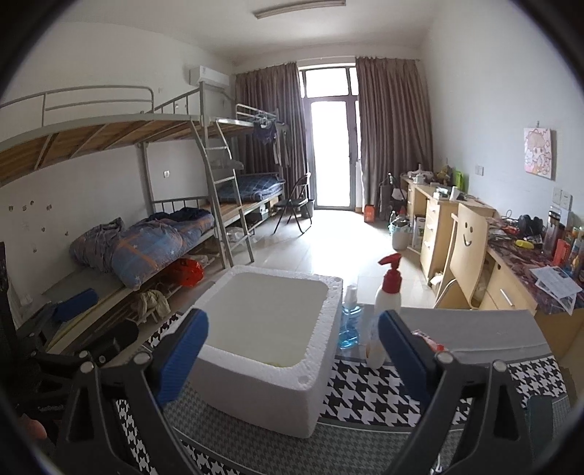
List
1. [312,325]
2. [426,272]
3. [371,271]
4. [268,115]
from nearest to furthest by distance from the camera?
[312,325]
[426,272]
[371,271]
[268,115]

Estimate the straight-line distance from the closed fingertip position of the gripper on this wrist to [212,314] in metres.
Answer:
0.187

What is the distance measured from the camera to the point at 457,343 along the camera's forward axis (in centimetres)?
32.6

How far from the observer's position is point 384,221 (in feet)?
10.628

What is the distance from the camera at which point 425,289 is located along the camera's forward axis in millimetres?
1678

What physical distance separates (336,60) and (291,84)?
2.992ft

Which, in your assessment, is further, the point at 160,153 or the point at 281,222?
the point at 281,222

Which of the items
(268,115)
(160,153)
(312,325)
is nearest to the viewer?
(312,325)

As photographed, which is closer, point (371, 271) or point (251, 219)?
point (371, 271)

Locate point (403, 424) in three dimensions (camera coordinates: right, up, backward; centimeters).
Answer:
(15.9, -25.1, -21.6)

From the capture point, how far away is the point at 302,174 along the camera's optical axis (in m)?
3.634

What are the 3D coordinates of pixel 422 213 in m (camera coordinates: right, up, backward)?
(1.478, 0.397, -2.216)

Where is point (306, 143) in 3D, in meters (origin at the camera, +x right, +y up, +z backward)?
(0.228, 1.760, -3.447)

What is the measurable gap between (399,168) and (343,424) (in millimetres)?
3695

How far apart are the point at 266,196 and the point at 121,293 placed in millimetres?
2479

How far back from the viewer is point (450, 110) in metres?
1.832

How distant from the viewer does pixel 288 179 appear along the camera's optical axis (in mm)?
3734

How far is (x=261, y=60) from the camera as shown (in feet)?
9.738

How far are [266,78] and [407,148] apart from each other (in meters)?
2.708

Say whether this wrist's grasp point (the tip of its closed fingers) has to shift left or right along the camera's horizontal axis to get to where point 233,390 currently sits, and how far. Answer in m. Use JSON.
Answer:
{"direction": "left", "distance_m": 0.063}

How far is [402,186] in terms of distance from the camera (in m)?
2.939

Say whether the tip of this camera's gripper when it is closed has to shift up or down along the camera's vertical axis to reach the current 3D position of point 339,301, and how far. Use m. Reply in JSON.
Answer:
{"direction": "down", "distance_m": 0.026}

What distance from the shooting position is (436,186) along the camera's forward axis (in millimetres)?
2081

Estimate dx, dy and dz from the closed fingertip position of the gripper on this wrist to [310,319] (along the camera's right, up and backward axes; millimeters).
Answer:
(26, -68, -191)

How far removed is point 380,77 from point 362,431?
405.3 centimetres

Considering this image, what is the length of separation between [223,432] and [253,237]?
9.162ft

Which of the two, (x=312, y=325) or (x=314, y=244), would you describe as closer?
(x=312, y=325)
